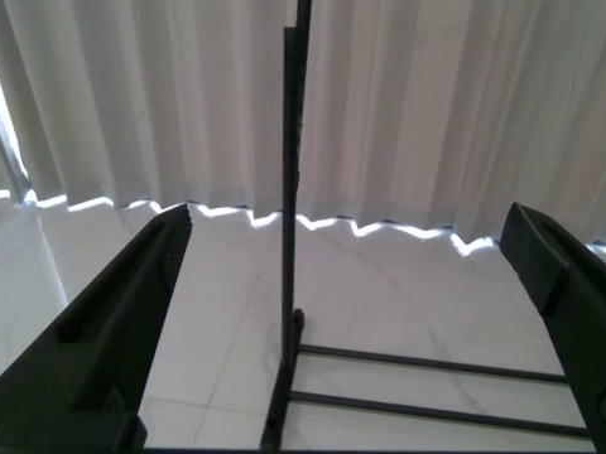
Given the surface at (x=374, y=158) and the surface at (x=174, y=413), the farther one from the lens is the surface at (x=374, y=158).
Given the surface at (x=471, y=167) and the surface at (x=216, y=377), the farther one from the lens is the surface at (x=471, y=167).
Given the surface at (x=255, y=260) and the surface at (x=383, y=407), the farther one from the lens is the surface at (x=255, y=260).
